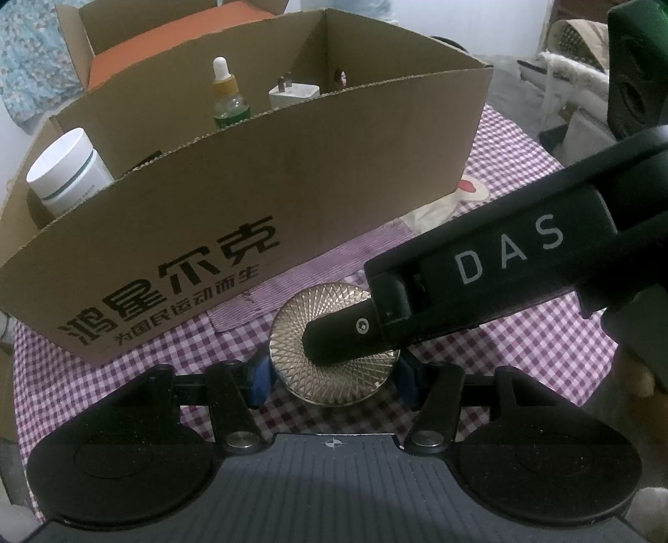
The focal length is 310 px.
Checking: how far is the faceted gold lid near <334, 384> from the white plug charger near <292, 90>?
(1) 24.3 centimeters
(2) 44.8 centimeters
1
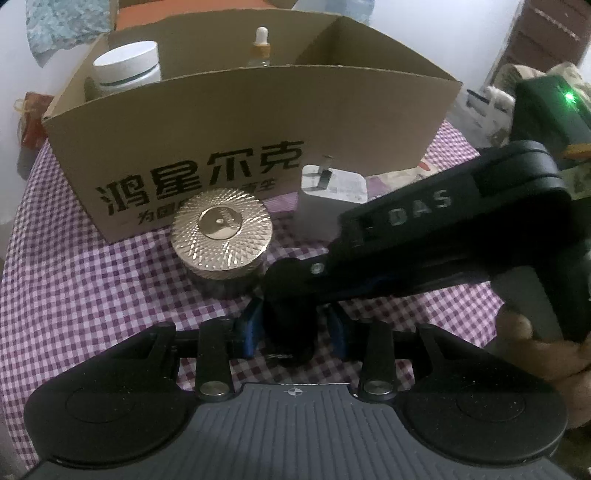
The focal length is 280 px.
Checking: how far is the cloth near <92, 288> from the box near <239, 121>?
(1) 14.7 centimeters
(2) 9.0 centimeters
1
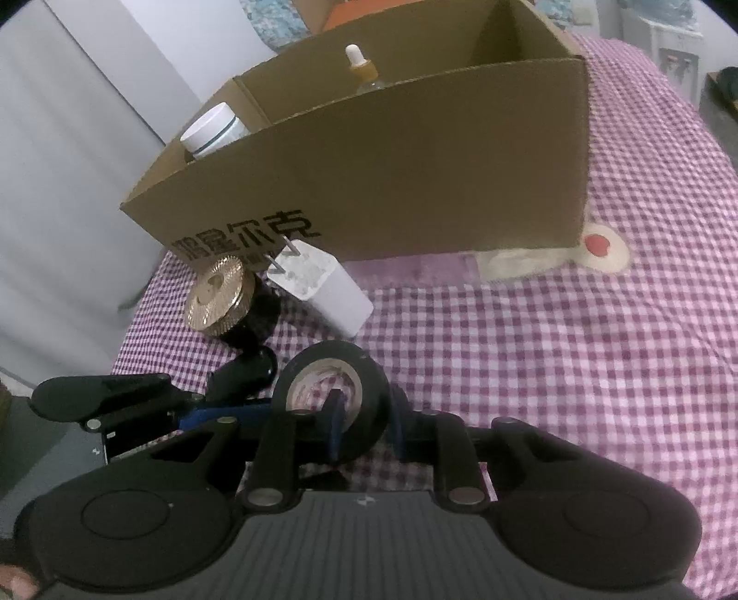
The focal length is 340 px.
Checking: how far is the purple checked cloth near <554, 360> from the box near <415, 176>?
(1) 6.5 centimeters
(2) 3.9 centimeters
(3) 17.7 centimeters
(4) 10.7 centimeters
4
